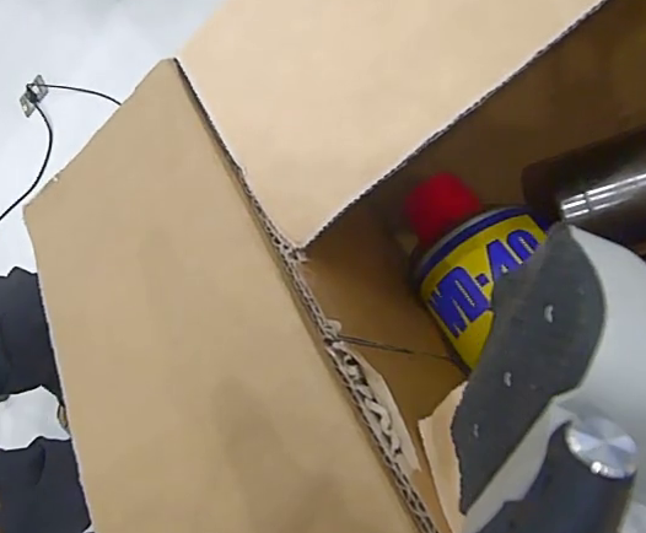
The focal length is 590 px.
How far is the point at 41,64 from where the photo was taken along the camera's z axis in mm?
1743

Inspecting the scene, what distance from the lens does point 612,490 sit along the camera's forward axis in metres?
0.071

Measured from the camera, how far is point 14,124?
68.70 inches

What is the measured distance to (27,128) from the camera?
67.16 inches

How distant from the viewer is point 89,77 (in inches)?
62.64

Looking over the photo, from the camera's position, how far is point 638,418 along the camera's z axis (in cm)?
7.9

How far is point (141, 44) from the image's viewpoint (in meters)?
1.489
